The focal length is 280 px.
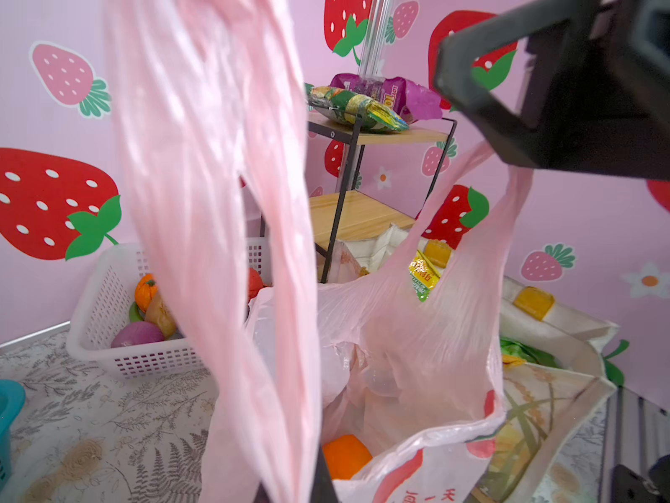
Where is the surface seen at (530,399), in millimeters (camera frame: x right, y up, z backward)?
(193, -140, -307)

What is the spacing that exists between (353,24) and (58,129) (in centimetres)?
65.1

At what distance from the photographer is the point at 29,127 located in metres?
0.34

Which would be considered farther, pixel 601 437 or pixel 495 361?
pixel 601 437

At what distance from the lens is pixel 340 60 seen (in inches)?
28.40

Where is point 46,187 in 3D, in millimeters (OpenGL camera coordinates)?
(-444, 93, -378)

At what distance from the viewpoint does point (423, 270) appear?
1.570 feet

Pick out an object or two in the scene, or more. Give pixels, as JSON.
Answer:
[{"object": "orange toy fruit", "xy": [345, 455]}]

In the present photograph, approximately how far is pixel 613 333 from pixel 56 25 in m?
0.77

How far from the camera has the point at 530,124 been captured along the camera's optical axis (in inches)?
5.68

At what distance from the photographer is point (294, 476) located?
6.3 cm

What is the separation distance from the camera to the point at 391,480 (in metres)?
0.14

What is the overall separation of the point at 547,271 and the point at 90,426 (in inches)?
33.50

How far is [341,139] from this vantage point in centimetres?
41.1

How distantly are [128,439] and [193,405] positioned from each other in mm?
86

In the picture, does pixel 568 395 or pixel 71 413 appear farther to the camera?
pixel 71 413

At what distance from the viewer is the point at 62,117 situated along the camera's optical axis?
36.7 cm

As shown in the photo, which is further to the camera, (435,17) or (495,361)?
(435,17)
